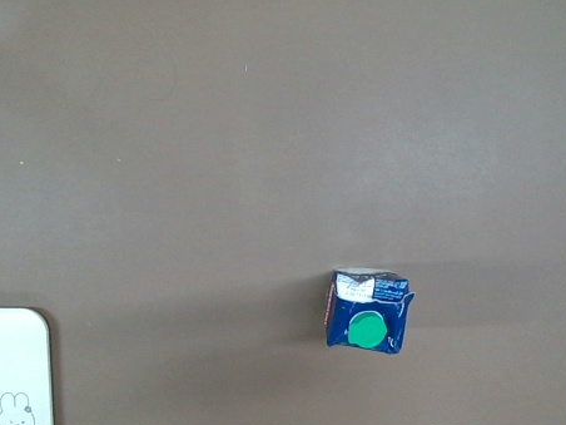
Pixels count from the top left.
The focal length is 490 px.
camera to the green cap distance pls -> Roughly 426 mm.
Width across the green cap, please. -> Roughly 33 mm.
